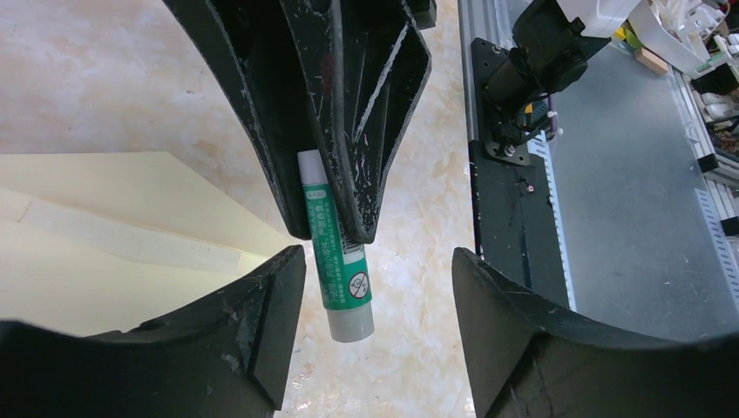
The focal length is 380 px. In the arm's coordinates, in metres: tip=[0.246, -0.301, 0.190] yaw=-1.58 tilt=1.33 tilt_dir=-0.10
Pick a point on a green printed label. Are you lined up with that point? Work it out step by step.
Green printed label: pixel (340, 252)
Spot straight below the gripper: (294, 322)
Error right in the image: about -0.017 m, ignoring height (the point only appears right of the landing spot because of the viewpoint)
Error up in the image: about -0.002 m
Image right, in the arm's axes = (cos(yaw), sin(yaw)) = (cos(-1.58), sin(-1.58)) = (-0.009, -1.000)
Image up, in the arm's axes = (-sin(yaw), cos(yaw)) = (1.000, -0.009)
Move = error right * image right + error up * image up = -0.017 * (-0.009, -1.000) + (-0.002) * (1.000, -0.009) = (-0.002, 0.017) m
Target = tip + move = (0.246, -0.301) + (-0.002, 0.017) = (0.244, -0.284) m
Length of the move = sqrt((-0.002)^2 + 0.017^2) = 0.017 m
Lined up (within 0.02 m)? 0.017 < 0.02, so yes
